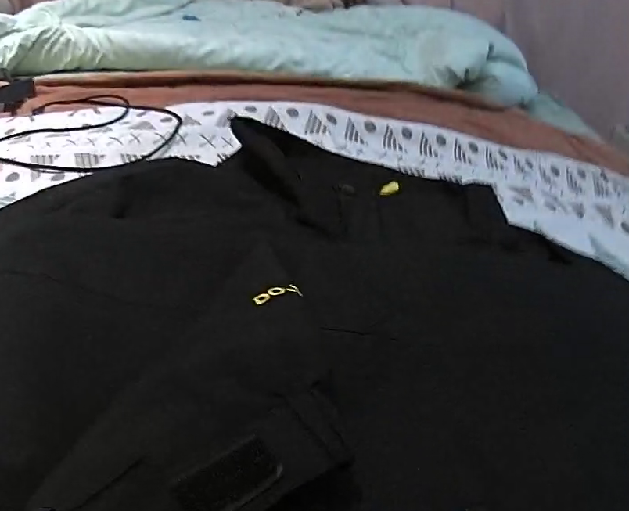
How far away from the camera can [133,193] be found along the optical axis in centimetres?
33.4

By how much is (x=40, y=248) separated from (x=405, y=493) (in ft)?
0.83

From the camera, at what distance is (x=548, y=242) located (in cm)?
40.6

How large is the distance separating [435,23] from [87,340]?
1050mm

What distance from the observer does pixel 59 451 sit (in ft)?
0.54

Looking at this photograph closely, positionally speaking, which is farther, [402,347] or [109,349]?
[402,347]

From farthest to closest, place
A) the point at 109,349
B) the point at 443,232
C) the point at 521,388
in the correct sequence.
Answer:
the point at 443,232 > the point at 521,388 > the point at 109,349

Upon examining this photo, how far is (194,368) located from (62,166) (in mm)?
318

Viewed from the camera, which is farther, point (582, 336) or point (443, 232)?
point (443, 232)

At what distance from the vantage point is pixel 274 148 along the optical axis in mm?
381

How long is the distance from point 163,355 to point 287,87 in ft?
1.89

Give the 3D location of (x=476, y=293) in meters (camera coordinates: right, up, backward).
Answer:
(0.107, -0.021, -0.308)

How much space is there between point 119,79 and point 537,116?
821 mm

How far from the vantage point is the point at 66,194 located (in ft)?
1.07

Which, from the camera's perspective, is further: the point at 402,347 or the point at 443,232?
the point at 443,232

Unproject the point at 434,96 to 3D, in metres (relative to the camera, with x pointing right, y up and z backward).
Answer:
(0.206, 0.278, -0.781)

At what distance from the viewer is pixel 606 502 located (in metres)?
0.19

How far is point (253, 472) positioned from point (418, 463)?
8.4 cm

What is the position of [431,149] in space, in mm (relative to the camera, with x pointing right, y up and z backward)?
(137, 128, -550)

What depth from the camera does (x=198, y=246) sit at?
0.29 metres

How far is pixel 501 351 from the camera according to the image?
265 mm

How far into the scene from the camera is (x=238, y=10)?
3.413ft

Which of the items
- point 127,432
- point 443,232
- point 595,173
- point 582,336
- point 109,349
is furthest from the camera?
point 595,173
